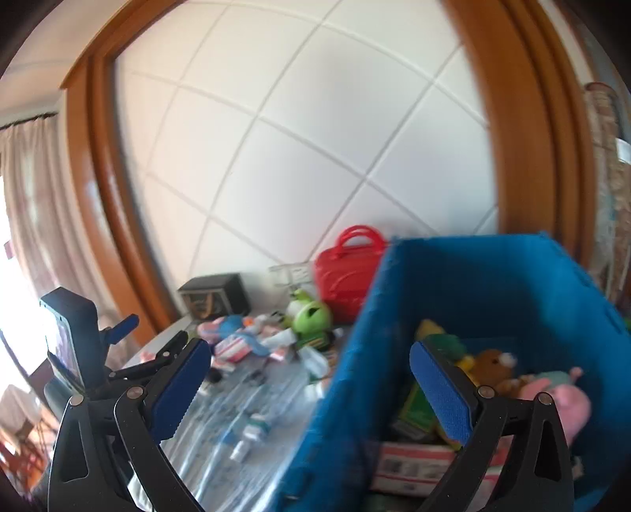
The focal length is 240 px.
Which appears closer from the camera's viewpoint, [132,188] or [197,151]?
[197,151]

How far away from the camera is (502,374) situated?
1.085ft

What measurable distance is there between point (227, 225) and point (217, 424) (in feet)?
2.287

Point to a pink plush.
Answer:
[560, 398]

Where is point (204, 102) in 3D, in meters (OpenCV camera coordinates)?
(-0.402, -0.627, 0.692)

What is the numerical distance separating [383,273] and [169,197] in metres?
0.935

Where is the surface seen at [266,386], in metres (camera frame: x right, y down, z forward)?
(-0.123, 0.323, 0.606)

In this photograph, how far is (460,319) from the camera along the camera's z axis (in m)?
0.544

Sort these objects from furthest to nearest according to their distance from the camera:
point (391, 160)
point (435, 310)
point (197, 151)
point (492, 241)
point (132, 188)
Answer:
point (132, 188), point (197, 151), point (391, 160), point (435, 310), point (492, 241)

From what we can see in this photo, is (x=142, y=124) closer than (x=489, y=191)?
No

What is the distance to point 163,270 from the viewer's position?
1072 mm

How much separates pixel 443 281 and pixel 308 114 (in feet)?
2.085

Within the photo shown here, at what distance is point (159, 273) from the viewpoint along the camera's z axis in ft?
3.493

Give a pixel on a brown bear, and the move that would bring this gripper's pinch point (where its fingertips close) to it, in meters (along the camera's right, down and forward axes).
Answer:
(491, 360), offset (0.368, 0.152, 0.239)

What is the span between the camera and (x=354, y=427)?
0.223 m

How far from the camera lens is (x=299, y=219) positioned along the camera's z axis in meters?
0.827

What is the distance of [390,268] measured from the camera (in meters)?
0.419

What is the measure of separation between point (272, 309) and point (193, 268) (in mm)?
415

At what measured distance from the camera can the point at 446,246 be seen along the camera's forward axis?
19.94 inches
